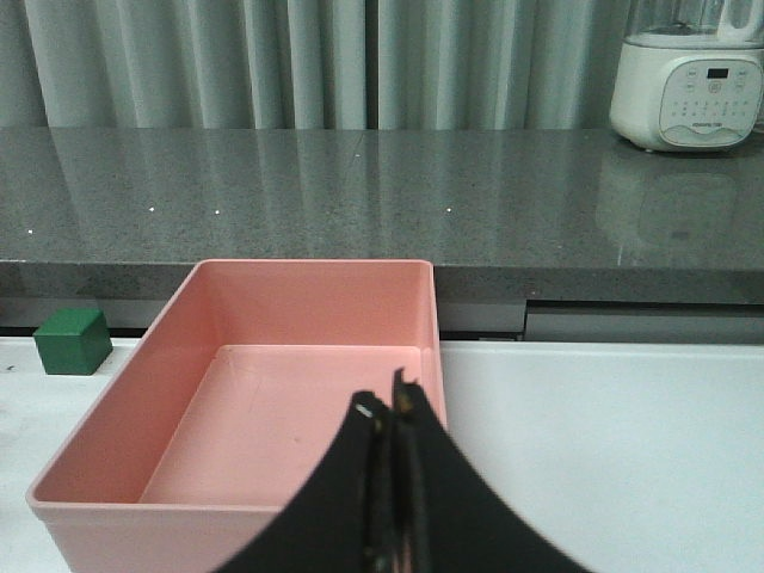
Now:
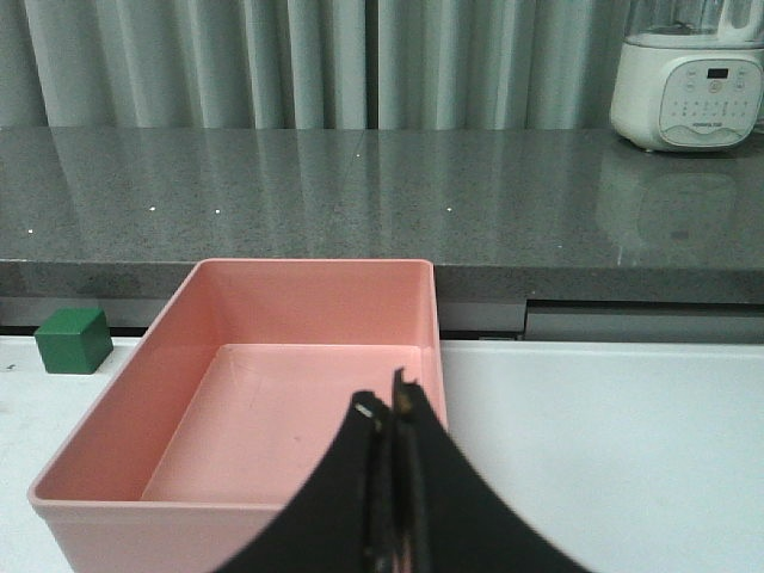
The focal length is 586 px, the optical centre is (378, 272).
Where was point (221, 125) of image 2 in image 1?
[221, 126]
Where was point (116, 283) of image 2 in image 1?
[115, 284]
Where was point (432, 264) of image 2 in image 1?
[432, 264]
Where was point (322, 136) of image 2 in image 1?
[322, 137]
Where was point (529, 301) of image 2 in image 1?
[529, 301]
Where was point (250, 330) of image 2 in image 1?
[249, 330]
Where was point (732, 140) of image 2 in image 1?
[732, 140]
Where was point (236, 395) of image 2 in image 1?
[236, 396]
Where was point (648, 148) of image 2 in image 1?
[648, 148]
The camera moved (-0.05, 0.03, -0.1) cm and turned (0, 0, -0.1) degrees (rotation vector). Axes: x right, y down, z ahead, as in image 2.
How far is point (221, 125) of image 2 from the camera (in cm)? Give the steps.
In image 1: (221, 126)
Lens distortion: small
With the camera's turn undone = (221, 126) rotated by (0, 0, 0.1) degrees = (221, 126)
Disparity in y = 126 - 125 = 1 px, too small to triangulate
Depth ≈ 122.9 cm
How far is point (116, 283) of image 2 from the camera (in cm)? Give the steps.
In image 1: (115, 284)
Lens distortion: small
With the camera's turn undone = (115, 284) rotated by (0, 0, 0.1) degrees = (115, 284)
Disparity in x = 115 - 116 = -1 px, too small to triangulate
Depth ≈ 63.7 cm
